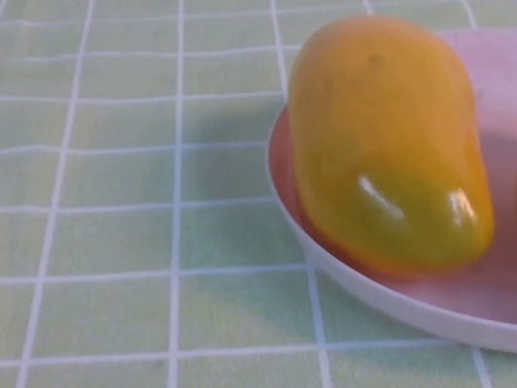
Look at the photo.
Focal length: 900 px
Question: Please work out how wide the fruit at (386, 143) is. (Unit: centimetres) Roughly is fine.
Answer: 6 centimetres.

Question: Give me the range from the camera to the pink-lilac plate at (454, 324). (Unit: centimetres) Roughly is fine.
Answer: 27 centimetres.

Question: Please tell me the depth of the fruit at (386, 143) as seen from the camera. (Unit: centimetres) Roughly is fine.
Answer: 28 centimetres.

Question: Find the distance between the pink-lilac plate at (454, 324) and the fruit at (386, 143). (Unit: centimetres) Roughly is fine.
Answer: 6 centimetres.

